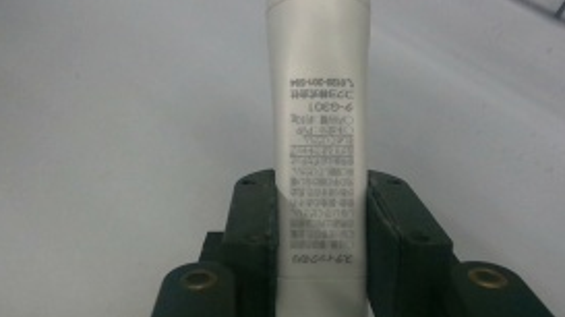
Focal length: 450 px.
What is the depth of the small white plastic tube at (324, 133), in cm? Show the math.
Physical span ≈ 1.6 cm
Edges: (276, 133), (363, 133)
Span in the image = 363 - 276 = 87 px
Distance = focal length * physical span / span in the image = 450 * 1.6 / 87 = 8.3 cm
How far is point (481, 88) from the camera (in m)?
0.17
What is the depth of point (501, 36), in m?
0.17
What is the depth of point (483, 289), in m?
0.06
